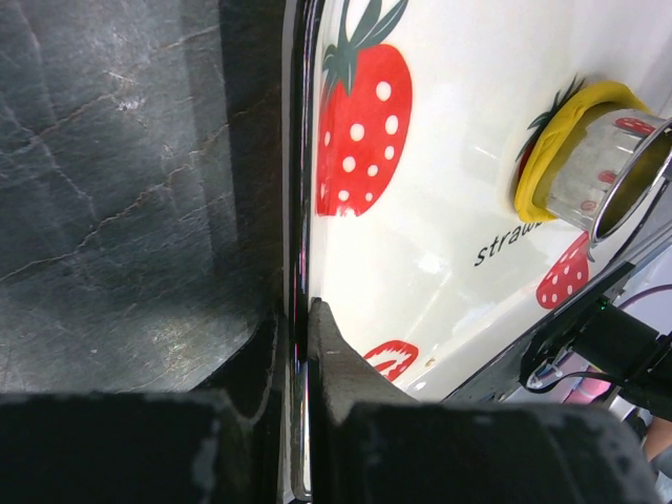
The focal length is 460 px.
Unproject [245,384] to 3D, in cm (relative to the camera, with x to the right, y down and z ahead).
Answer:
(-1.6, 2.3, 7.9)

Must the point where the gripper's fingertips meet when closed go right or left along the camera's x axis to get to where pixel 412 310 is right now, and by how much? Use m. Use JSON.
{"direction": "right", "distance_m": 0.048}

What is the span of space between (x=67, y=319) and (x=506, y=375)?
0.407 m

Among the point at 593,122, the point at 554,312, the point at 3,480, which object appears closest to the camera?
the point at 3,480

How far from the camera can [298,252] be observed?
12.0cm

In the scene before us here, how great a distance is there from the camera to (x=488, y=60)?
0.150 metres

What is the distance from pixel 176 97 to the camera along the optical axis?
91 mm

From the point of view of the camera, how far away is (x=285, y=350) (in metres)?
0.100

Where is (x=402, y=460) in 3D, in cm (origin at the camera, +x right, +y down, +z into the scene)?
(0.5, 1.4, 3.1)

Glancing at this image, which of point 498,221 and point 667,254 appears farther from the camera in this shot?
point 667,254

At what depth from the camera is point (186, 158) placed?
100mm

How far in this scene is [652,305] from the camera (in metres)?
0.741

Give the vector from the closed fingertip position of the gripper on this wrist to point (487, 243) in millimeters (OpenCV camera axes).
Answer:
(88, -23, 83)

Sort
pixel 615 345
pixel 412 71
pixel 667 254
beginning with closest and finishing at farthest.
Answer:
pixel 412 71
pixel 615 345
pixel 667 254

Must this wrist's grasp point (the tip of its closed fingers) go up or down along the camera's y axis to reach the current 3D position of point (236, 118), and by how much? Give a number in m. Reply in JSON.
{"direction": "up", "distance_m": 0.050}

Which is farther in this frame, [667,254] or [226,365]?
[667,254]

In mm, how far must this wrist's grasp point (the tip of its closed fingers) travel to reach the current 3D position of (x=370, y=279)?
38

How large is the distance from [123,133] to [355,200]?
0.244 feet

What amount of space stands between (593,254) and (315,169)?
34.4 cm

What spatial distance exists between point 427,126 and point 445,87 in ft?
0.041

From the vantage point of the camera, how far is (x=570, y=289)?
1.329 feet

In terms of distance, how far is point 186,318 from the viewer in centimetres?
12.6

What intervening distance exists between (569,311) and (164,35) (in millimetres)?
457

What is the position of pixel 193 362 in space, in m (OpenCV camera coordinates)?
(-0.044, 0.034, 0.138)

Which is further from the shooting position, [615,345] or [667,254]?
[667,254]

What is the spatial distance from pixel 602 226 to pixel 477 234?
0.195 ft

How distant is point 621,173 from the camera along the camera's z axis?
0.188 meters
